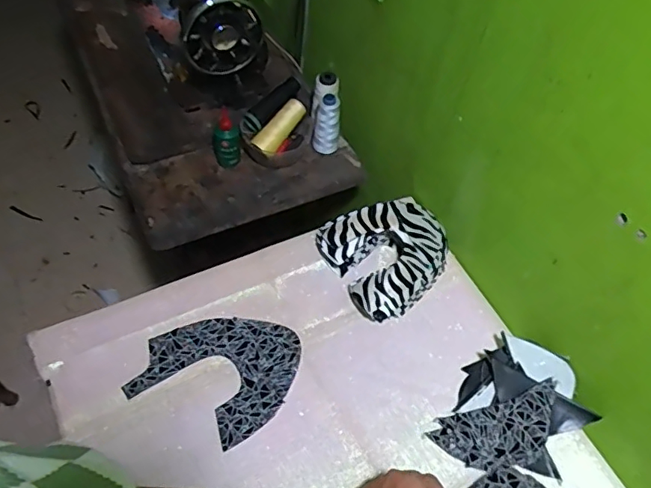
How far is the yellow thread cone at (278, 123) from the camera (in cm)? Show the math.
Endpoints: (303, 104), (259, 149)
Actual span ≈ 10.8 cm
Span in the image = √((303 − 259)² + (149 − 104)²) = 63 px
Focal length ≈ 550 px
Distance = focal length × actual span ÷ span in the image = 550 × 10.8 ÷ 63 = 94.3 cm
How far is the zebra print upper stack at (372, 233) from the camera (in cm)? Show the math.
Endpoints: (337, 216), (404, 314)
Actual span ≈ 18.0 cm
Span in the image = √((404 − 337)² + (314 − 216)²) = 119 px
Distance = focal length × actual span ÷ span in the image = 550 × 18.0 ÷ 119 = 83.2 cm
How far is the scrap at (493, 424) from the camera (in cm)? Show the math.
Endpoints: (428, 437), (556, 393)
Actual span ≈ 17.1 cm
Span in the image = √((556 − 428)² + (437 − 393)²) = 135 px
Distance = focal length × actual span ÷ span in the image = 550 × 17.1 ÷ 135 = 69.7 cm
